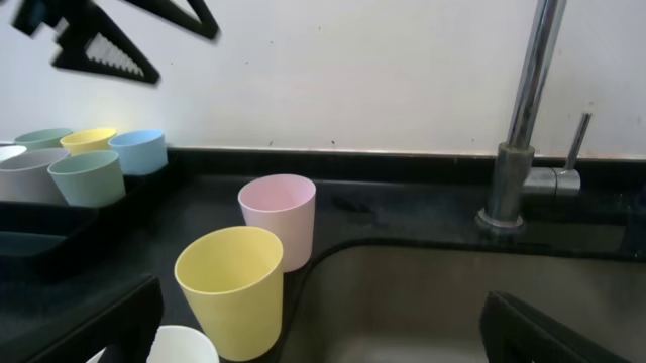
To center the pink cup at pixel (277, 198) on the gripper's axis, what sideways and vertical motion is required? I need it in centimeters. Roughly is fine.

5 to the left; 11 down

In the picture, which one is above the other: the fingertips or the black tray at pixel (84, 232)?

the black tray at pixel (84, 232)

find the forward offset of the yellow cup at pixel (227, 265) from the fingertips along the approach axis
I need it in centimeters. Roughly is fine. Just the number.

14

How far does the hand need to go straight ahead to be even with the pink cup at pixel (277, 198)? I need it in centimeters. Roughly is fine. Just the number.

24

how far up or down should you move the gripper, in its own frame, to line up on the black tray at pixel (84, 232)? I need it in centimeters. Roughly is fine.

14 down

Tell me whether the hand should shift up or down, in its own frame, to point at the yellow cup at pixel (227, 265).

down

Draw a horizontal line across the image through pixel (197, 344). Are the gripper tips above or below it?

above

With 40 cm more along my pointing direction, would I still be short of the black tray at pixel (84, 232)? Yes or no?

no

